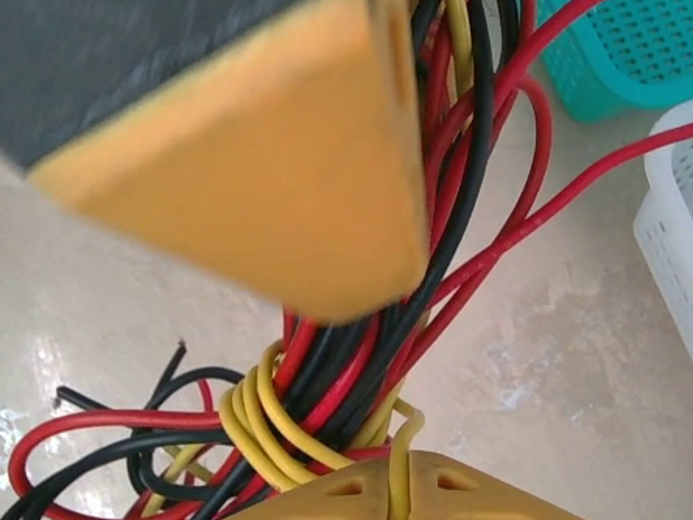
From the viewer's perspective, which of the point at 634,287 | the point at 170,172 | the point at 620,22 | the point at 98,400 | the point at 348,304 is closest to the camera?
the point at 170,172

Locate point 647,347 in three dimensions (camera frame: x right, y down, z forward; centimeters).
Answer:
(19.7, 5.8, 38.6)

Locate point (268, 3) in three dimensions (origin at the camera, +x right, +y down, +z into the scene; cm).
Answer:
(-0.6, -2.0, 4.9)

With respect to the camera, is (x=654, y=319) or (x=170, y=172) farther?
(x=654, y=319)

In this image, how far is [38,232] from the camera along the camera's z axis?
1.294ft

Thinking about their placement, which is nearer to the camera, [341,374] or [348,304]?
[348,304]

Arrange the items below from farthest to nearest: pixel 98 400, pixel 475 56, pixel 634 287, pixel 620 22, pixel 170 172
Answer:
1. pixel 620 22
2. pixel 634 287
3. pixel 98 400
4. pixel 475 56
5. pixel 170 172

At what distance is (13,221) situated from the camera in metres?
0.395

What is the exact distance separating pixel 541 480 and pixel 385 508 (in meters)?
0.330

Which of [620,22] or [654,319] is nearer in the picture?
[654,319]

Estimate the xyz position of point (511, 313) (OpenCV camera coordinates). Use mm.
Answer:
(107, 35, 389)

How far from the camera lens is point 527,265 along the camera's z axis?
0.397 meters

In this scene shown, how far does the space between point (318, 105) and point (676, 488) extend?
40.8 centimetres

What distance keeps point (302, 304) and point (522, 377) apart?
0.334 meters

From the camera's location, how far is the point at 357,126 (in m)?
0.054

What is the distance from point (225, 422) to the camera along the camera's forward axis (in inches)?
4.37

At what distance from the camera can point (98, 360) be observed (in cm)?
37.7

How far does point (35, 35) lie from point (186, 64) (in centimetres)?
1.4

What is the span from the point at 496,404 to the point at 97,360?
9.56 inches

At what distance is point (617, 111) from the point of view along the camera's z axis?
1.266ft

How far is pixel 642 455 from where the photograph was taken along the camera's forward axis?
0.370 metres

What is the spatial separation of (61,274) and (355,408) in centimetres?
32.9

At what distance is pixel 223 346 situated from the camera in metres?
0.380
